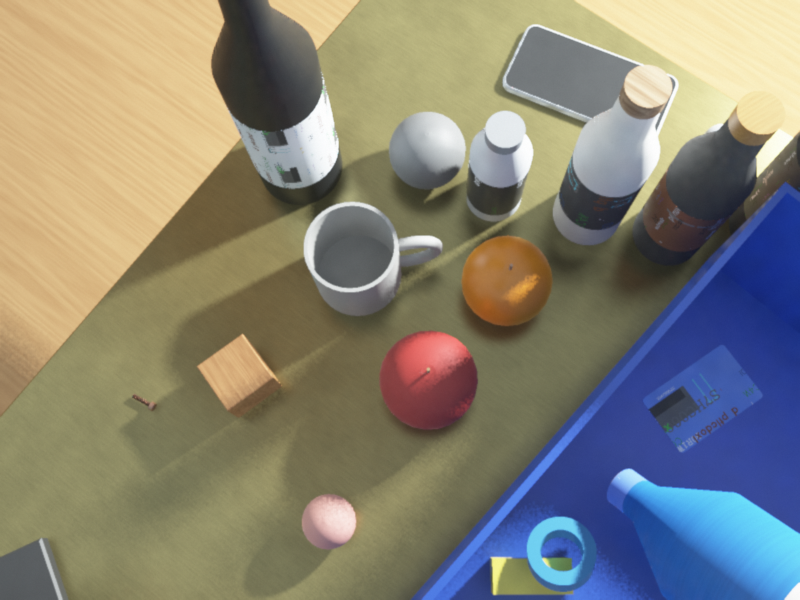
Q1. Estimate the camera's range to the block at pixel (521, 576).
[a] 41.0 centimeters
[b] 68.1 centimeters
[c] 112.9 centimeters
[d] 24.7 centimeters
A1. b

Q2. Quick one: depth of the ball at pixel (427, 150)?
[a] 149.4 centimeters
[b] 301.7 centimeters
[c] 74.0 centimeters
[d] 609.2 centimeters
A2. c

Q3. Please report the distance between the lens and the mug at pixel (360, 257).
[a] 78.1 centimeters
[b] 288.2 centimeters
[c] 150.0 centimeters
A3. a

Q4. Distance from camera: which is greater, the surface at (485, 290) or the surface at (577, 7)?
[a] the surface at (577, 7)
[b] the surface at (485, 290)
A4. a

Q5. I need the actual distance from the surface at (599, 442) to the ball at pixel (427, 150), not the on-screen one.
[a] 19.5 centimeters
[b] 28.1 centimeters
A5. b

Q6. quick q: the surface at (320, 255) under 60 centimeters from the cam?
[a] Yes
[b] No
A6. b

